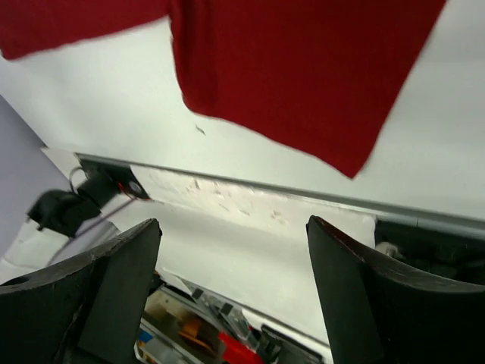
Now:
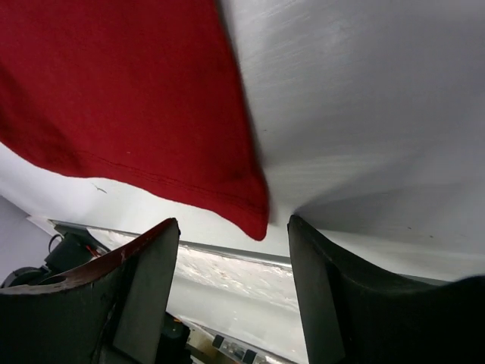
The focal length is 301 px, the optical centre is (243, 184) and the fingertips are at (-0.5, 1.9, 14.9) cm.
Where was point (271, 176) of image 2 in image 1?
[388, 128]
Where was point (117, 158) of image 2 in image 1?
[255, 106]
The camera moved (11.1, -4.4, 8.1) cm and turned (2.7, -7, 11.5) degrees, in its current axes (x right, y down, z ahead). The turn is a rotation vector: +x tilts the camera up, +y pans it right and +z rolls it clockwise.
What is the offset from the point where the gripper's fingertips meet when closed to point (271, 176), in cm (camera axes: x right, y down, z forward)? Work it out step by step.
Match in image 1: (388, 128)
Lens distortion: small
Without the rotation = (388, 128) rotated by (-2.7, 7, -11.5) degrees = (420, 106)
Parallax in x = 420 - 271 = 149 px
Pixels from centre = 420 - 243 = 177 px
Depth = (focal length * move right - pixels from centre * move ahead) / parallax = (301 * 11.1 - 177 * 8.1) / 149 = (3341.1 - 1433.7) / 149 = 1907.4 / 149 = 12.8 cm
Right of the camera = (x - centre x) * depth / focal length = (271 - 243) * 12.8 / 301 = 1.2 cm
Down from the camera = (y - centre y) * depth / focal length = (176 - 184) * 12.8 / 301 = -0.3 cm
From the fingertips = (right, down, depth) - fingertips = (1.2, -0.3, 12.8) - (-0.5, 1.9, 14.9) = (1.7, -2.2, -2.1) cm
Between the fingers? no
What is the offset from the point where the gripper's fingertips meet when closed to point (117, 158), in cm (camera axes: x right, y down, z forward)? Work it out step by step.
Match in image 1: (255, 106)
Lens distortion: small
Without the rotation = (255, 106) rotated by (-2.7, 7, -11.5) degrees = (277, 116)
Parallax in x = 277 - 117 = 160 px
Pixels from centre = 277 - 243 = 34 px
Depth = (focal length * move right - pixels from centre * move ahead) / parallax = (301 * 11.1 - 34 * 8.1) / 160 = (3341.1 - 275.4) / 160 = 3065.7 / 160 = 19.2 cm
Right of the camera = (x - centre x) * depth / focal length = (117 - 243) * 19.2 / 301 = -8.0 cm
Down from the camera = (y - centre y) * depth / focal length = (158 - 184) * 19.2 / 301 = -1.7 cm
From the fingertips = (right, down, depth) - fingertips = (-8.0, -1.7, 19.2) - (-0.5, 1.9, 14.9) = (-7.5, -3.6, 4.3) cm
Between the fingers? no
